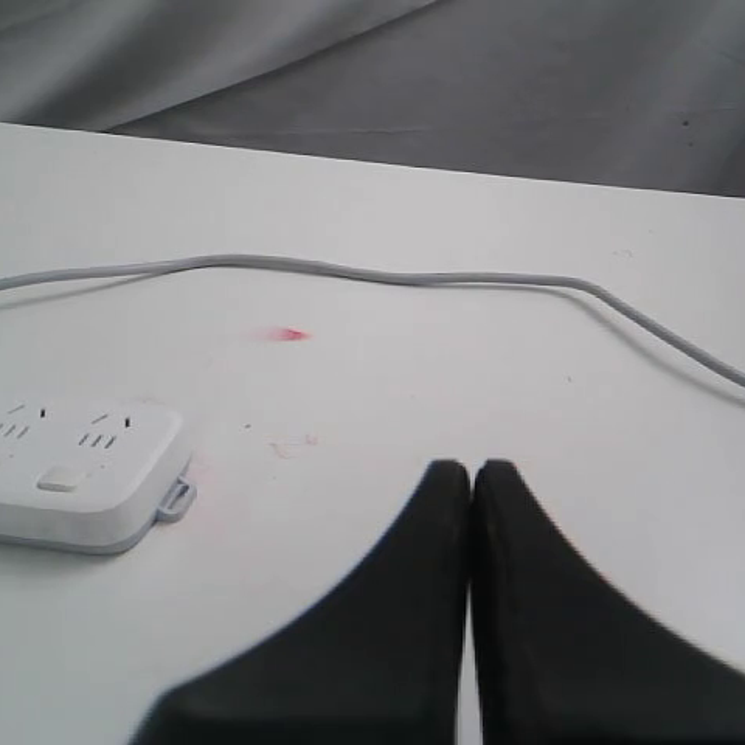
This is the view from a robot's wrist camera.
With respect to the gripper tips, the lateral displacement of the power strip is 17 centimeters to the left.
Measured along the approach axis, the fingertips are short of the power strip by 19 centimeters.
